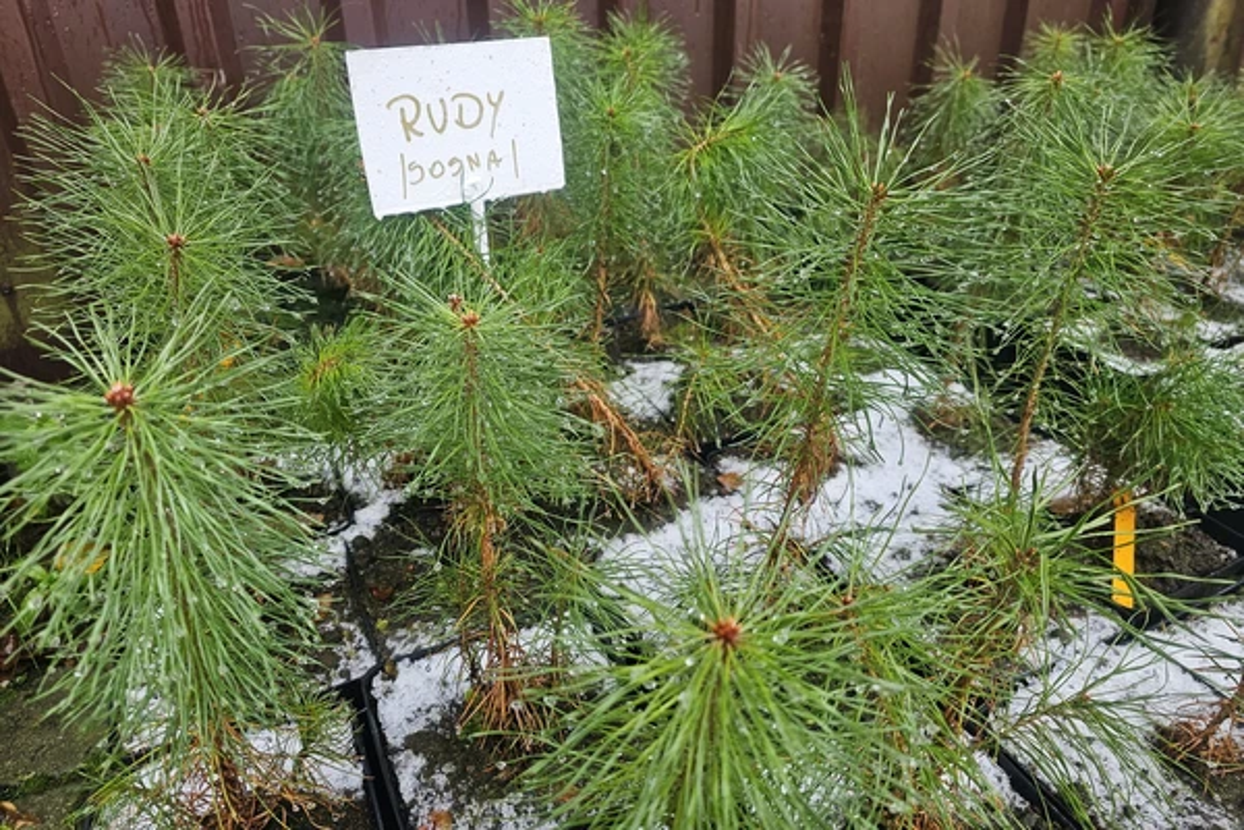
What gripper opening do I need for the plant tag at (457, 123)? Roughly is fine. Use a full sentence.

The estimated width of the plant tag at (457, 123) is 9 cm.

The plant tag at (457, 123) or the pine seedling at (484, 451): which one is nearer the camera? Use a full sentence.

Looking at the plant tag at (457, 123) and the pine seedling at (484, 451), what sits nearer the lens is the pine seedling.

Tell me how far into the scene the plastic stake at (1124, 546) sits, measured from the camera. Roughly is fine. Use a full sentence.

Along the camera's viewing axis, the plastic stake at (1124, 546) is 60 cm out.

